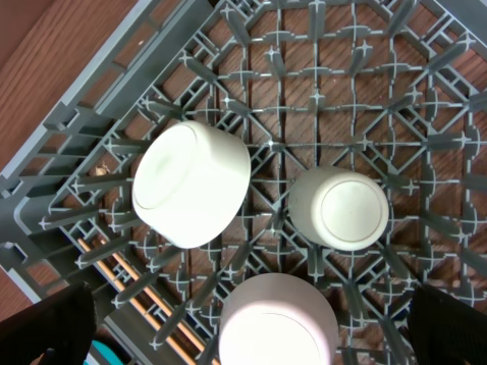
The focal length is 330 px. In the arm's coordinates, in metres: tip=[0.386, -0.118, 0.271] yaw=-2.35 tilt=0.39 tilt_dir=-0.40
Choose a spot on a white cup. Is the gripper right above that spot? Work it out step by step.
White cup: pixel (191, 180)
Going straight down, the gripper lands at: (287, 199)
Offset right in the picture ≈ -0.073 m
Offset up in the picture ≈ 0.022 m
Picture right, in the arm's axes = (cos(yaw), sin(yaw)) = (cos(-2.35), sin(-2.35)) = (-0.703, -0.711)
Picture up, in the arm's axes = (-sin(yaw), cos(yaw)) = (0.711, -0.703)
Move = offset right × picture right + offset up × picture up = -0.073 × (-0.703, -0.711) + 0.022 × (0.711, -0.703) = (0.067, 0.036) m
Target = tip + move = (0.386, -0.118) + (0.067, 0.036) = (0.453, -0.082) m
Distance to move = √(0.067² + 0.036²) = 0.076 m
Lined up (within 0.02 m)? 0.076 ≥ 0.02, so no
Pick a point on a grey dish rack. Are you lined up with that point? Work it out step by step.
Grey dish rack: pixel (62, 232)
Going straight down, the gripper lands at: (287, 199)
Offset right in the picture ≈ -0.277 m
Offset up in the picture ≈ -0.054 m
Picture right, in the arm's axes = (cos(yaw), sin(yaw)) = (cos(-2.35), sin(-2.35)) = (-0.703, -0.711)
Picture up, in the arm's axes = (-sin(yaw), cos(yaw)) = (0.711, -0.703)
Move = offset right × picture right + offset up × picture up = -0.277 × (-0.703, -0.711) + (-0.054) × (0.711, -0.703) = (0.156, 0.235) m
Target = tip + move = (0.386, -0.118) + (0.156, 0.235) = (0.542, 0.117) m
Distance to move = √(0.156² + 0.235²) = 0.282 m
Lined up (within 0.02 m)? 0.282 ≥ 0.02, so no
